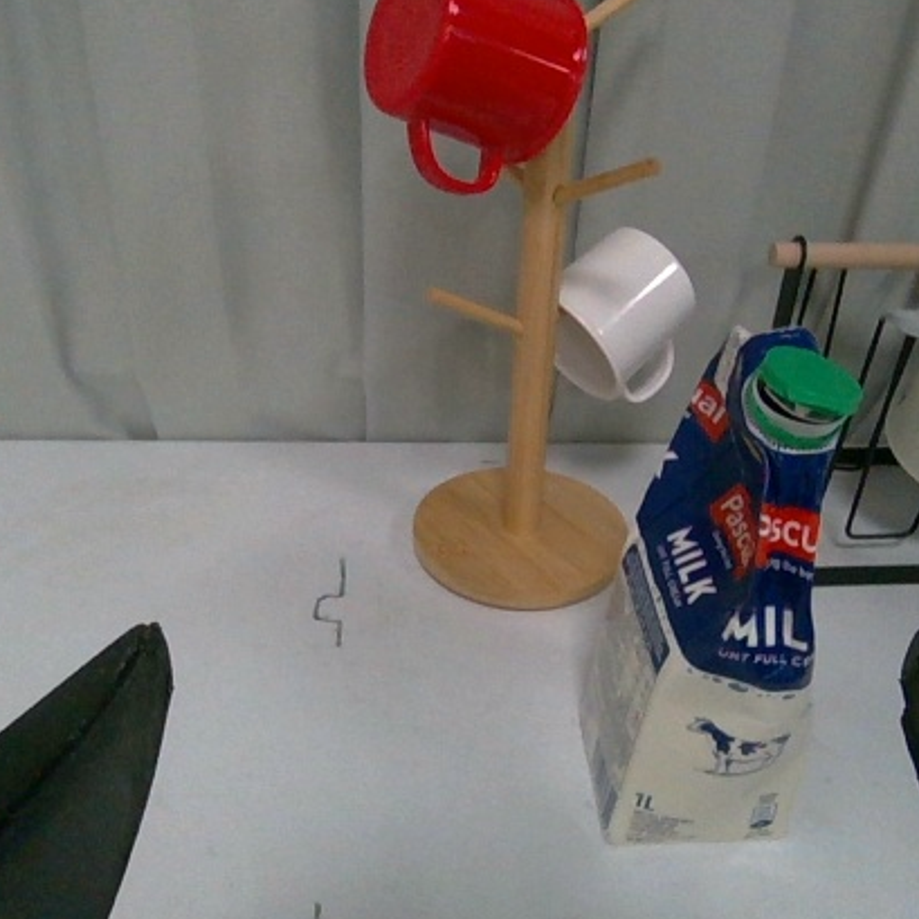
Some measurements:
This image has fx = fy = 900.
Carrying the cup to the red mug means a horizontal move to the left in the frame.
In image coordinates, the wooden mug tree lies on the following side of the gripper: right.
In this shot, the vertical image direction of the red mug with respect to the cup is up.
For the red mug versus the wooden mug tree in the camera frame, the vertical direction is up.
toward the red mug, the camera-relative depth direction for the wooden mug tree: closer
